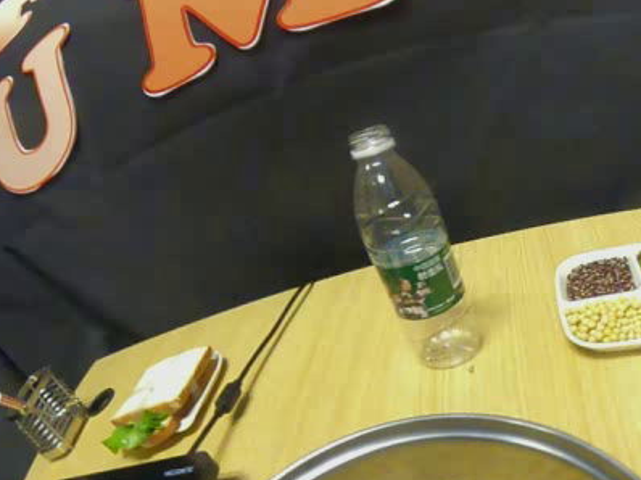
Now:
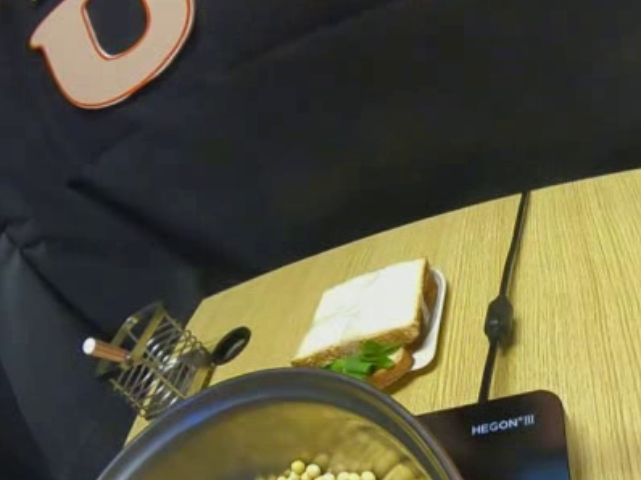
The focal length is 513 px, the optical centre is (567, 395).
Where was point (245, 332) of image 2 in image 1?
[111, 392]
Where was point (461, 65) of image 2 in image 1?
[258, 175]
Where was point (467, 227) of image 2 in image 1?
[261, 315]
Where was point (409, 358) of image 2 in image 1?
[176, 423]
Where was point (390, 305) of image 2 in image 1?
[171, 383]
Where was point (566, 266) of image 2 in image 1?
[298, 352]
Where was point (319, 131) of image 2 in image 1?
[169, 229]
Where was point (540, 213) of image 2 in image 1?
[308, 304]
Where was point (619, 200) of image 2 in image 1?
[366, 290]
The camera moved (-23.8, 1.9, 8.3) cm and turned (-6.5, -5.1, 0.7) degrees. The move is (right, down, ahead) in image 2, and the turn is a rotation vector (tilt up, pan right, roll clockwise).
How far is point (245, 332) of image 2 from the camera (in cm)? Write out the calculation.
In image 1: (111, 392)
Lens distortion: too large to triangulate
Estimated depth: about 46.6 cm
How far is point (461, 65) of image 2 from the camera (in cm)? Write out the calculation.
In image 1: (258, 175)
Lens distortion: too large to triangulate
Estimated depth: about 41.9 cm
